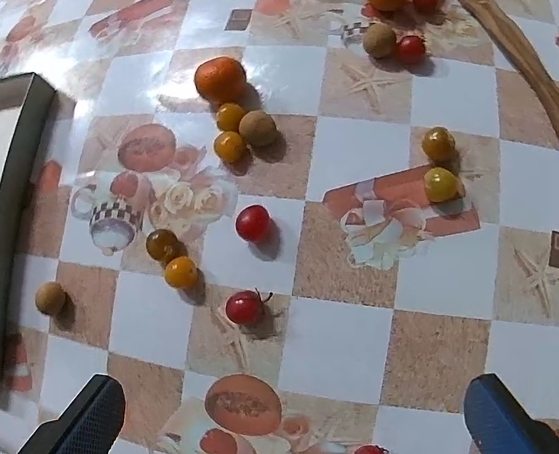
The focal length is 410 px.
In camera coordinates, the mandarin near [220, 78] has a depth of 27.1 centimeters.
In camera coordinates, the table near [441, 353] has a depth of 23.3 centimeters.
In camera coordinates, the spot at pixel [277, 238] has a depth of 27.0 centimeters.
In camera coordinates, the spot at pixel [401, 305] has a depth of 24.5 centimeters.
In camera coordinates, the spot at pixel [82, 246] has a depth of 30.0 centimeters.
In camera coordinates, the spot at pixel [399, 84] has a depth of 27.7 centimeters.
